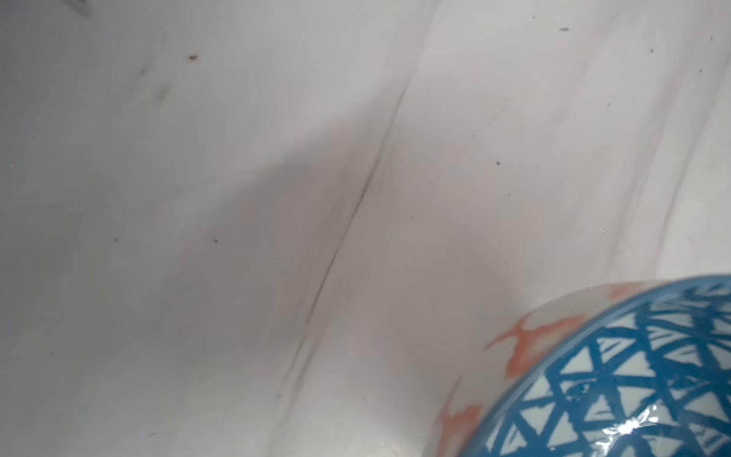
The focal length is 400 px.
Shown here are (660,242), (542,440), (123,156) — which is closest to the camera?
(542,440)

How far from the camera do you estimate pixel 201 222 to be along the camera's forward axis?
0.454ft

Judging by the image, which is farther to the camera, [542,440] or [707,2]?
[707,2]

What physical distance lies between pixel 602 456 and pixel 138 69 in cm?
18.4

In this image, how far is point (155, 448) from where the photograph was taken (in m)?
0.137

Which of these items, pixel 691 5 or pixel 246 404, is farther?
pixel 691 5

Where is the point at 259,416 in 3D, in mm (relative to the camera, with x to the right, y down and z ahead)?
(-36, 61, 140)

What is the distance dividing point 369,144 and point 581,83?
8.9cm

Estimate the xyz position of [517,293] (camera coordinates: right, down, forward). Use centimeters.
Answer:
(6.1, 2.4, 15.2)

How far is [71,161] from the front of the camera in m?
0.134

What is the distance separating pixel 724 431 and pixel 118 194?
0.194 meters

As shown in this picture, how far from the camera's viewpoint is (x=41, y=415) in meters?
0.133

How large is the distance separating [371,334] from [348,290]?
17 millimetres

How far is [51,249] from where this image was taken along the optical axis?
13.4 cm

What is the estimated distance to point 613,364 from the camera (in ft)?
0.369

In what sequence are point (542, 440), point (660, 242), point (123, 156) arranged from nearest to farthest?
point (542, 440), point (123, 156), point (660, 242)

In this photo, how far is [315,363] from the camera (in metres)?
0.143

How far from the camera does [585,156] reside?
155mm

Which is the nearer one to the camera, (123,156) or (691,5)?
(123,156)

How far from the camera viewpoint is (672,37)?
160 mm

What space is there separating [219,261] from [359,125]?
0.208 feet

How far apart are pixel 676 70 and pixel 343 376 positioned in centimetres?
18.2

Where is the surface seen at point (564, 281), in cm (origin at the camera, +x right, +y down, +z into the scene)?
(8.2, 2.0, 15.4)
